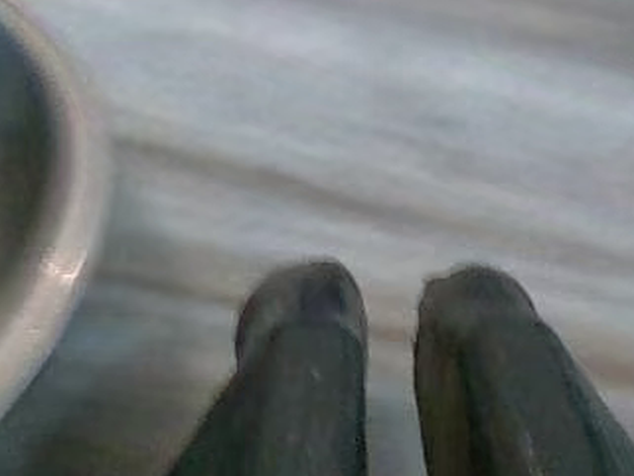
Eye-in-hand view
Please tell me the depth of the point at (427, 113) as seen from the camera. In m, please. about 0.193 m
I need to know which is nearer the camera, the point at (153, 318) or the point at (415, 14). the point at (153, 318)
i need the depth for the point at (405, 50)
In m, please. about 0.220 m
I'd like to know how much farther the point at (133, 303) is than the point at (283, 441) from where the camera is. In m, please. about 0.060 m
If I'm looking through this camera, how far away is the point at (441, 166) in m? about 0.174 m
